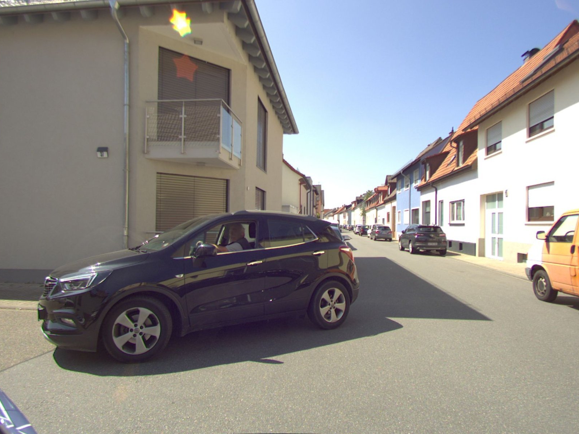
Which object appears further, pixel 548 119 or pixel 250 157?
pixel 548 119

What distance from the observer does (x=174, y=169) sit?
843 cm

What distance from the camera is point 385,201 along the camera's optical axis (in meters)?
46.3

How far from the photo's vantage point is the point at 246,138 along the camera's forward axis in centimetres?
989

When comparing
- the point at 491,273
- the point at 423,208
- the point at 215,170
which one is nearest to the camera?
the point at 215,170

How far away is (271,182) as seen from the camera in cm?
1413

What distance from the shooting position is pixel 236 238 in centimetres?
543

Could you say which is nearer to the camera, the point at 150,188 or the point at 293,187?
the point at 150,188

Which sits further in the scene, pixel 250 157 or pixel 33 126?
pixel 250 157

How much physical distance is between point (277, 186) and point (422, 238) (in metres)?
8.48

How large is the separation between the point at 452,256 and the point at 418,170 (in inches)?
491

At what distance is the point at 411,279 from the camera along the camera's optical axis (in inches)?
400

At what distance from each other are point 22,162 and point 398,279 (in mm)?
9827

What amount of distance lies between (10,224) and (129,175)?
3.09 meters

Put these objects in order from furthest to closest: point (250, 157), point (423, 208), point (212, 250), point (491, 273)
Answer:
point (423, 208), point (491, 273), point (250, 157), point (212, 250)

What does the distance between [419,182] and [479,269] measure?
1719 centimetres

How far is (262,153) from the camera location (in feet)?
41.5

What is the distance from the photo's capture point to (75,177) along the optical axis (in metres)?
8.01

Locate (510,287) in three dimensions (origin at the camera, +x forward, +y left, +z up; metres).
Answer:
(9.41, -5.66, -1.75)

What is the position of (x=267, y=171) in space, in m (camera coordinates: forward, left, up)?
(13.22, 0.82, 1.63)

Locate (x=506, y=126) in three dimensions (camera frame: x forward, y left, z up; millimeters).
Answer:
(15225, -9011, 3663)

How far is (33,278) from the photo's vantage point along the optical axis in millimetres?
8104

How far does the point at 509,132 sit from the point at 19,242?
56.0 feet
